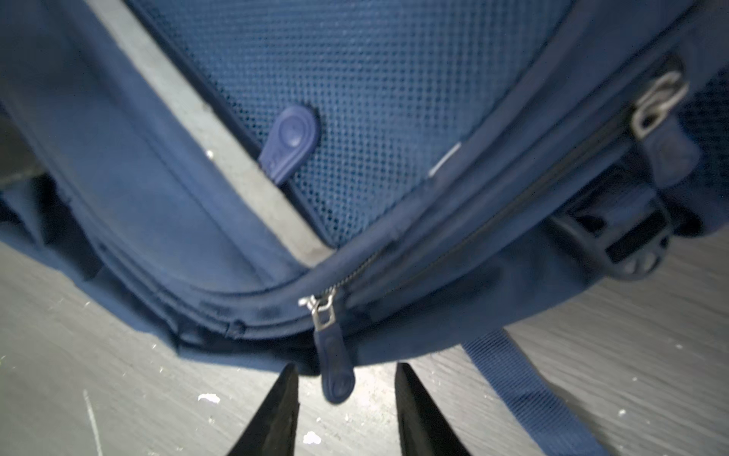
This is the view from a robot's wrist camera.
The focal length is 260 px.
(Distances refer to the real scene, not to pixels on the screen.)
Can you measure the spot at pixel (154, 344) to the spot at pixel (234, 229)? Round it.
Answer: 17 centimeters.
Depth estimate for the spot at pixel (234, 229), please. Round it.
Answer: 8 centimeters.
Give me the range from the camera to the spot at pixel (93, 269). Round it.
Answer: 12 centimeters.
From where the camera stands, is the spot at pixel (154, 344) or the spot at pixel (389, 53) closer?
Answer: The spot at pixel (389, 53).
At what distance from the camera does the spot at pixel (88, 211) appear? Round it.
Answer: 10 centimeters.
how far the spot at pixel (93, 269) from the spot at pixel (389, 53)
Round it.
Answer: 16 centimeters.
Is the spot at pixel (234, 88) out past 20 centimeters from the camera? Answer yes or no.
Answer: No.
